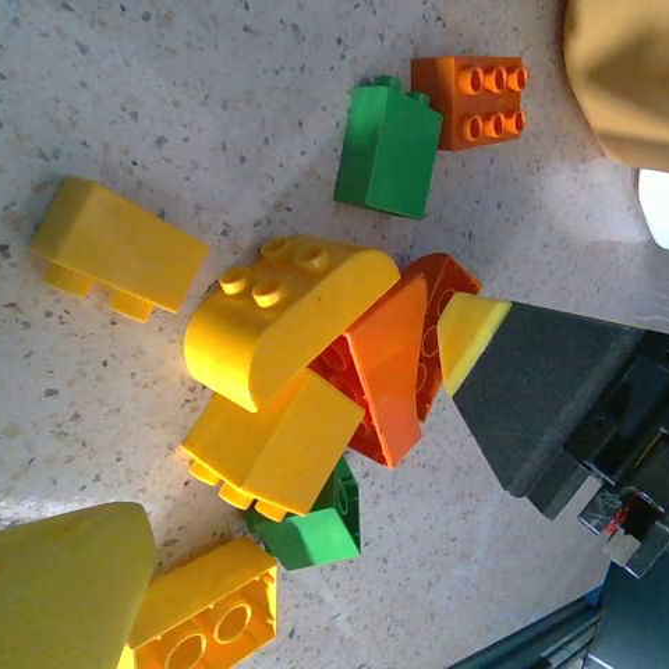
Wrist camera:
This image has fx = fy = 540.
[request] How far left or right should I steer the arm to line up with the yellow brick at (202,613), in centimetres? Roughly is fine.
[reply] 6 left
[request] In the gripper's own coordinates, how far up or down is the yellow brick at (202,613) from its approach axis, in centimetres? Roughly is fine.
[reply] 8 down
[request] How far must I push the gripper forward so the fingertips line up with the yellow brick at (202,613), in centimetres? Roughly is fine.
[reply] 4
